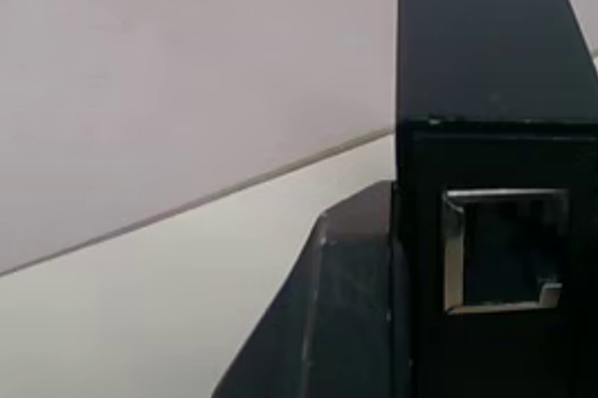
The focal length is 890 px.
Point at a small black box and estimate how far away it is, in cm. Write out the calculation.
Location: (502, 185)
Edges: (396, 237), (591, 241)
Size in the image = √((591 - 396)² + (241 - 237)²) = 195 px
Physical size ≈ 1.7 cm
Distance from the camera = focal length · physical size / size in the image = 890 · 1.7 / 195 = 7.8 cm
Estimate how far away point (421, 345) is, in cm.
8.3
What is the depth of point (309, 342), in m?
0.07
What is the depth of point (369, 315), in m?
0.07
